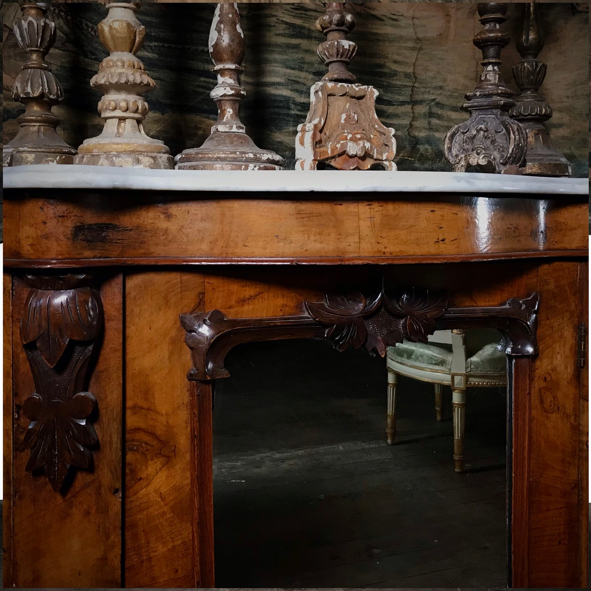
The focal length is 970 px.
Prompt: Give me the depth of the surface at [447, 41].
Response: 1.75 m

Prompt: Tell me how far into the scene the distressed painted candlestick at pixel [228, 104] sits, measured from the camera.
Response: 1.30 m

Prompt: Distance from camera to the surface at [497, 112]: does it exceed 1 m?
Response: Yes

